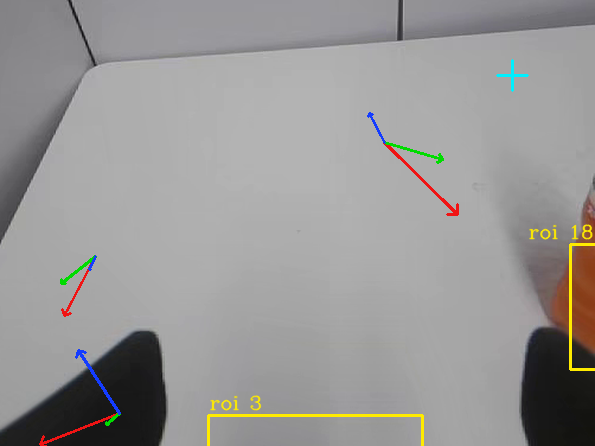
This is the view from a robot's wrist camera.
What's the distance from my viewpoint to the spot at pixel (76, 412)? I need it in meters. Maybe 0.090 m.
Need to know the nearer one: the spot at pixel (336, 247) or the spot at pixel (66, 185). The spot at pixel (336, 247) is nearer the lens.
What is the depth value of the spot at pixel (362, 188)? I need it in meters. Depth: 0.548 m.
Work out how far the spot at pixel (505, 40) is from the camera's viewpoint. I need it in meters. The camera is 0.708 m from the spot at pixel (505, 40).
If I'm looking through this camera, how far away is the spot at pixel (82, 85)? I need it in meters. Close to 0.716 m.
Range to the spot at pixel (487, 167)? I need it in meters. About 0.552 m from the camera.
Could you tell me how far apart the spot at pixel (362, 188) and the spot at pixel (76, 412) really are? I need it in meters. Close to 0.471 m.
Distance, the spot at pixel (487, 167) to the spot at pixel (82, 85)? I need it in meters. roughly 0.484 m
